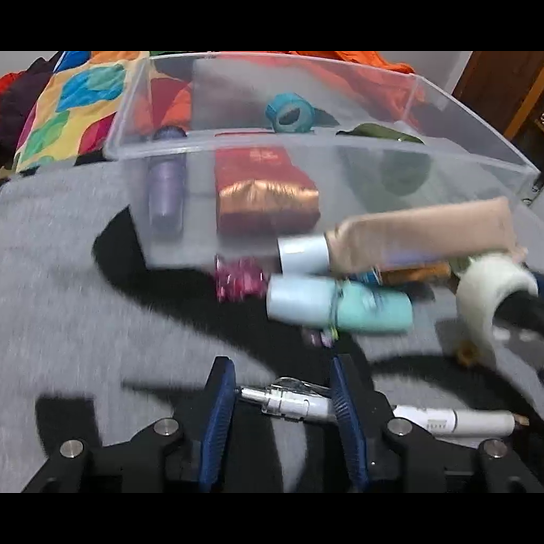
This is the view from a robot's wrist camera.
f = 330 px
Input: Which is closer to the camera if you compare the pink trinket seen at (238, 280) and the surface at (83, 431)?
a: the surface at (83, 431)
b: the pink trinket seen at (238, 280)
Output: a
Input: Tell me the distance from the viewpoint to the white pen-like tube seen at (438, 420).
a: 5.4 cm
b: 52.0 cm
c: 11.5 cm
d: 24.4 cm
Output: c
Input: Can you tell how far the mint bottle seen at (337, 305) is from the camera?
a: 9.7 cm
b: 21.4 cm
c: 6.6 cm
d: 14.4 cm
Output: d
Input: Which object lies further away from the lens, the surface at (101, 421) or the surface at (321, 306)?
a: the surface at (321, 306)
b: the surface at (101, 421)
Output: a
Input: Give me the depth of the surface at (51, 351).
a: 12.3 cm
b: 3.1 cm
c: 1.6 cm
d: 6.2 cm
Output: a
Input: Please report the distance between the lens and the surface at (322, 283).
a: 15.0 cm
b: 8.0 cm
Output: a
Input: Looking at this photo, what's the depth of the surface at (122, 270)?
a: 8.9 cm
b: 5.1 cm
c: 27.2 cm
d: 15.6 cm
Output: d
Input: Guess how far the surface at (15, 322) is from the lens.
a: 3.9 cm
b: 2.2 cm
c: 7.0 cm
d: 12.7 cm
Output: d
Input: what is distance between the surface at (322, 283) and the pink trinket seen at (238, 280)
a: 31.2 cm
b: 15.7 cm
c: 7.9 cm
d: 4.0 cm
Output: d
